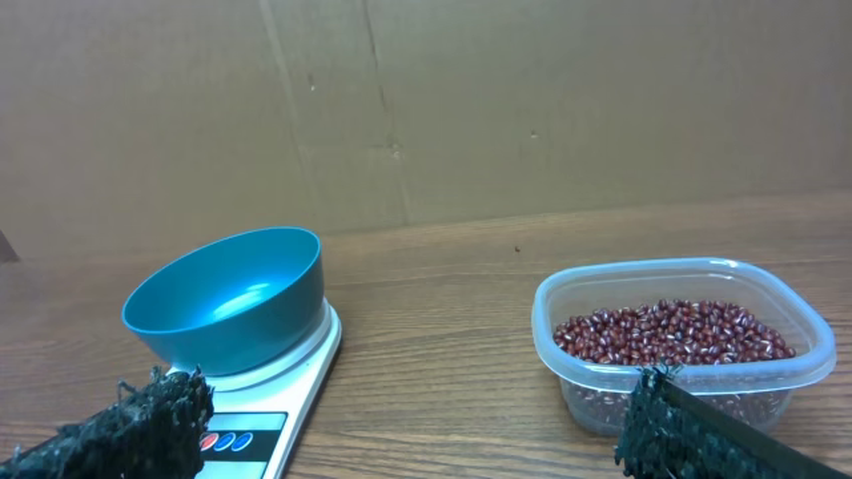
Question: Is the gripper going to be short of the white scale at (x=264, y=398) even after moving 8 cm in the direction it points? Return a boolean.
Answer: true

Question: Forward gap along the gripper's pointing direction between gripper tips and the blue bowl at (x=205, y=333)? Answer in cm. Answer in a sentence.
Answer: Counting only the direction the gripper points, the blue bowl at (x=205, y=333) is ahead of the jaw tips by 17.7 cm.

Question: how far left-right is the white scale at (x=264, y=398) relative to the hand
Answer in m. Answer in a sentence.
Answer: To be in line with the white scale at (x=264, y=398), the fingertips should slide 0.126 m left.

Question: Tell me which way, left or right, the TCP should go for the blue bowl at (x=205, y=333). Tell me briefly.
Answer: The blue bowl at (x=205, y=333) lies to the gripper's left.

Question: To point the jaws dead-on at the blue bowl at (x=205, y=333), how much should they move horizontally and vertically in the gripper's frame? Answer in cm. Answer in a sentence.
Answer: It's 15.5 cm left and 11.8 cm down in the gripper's frame.

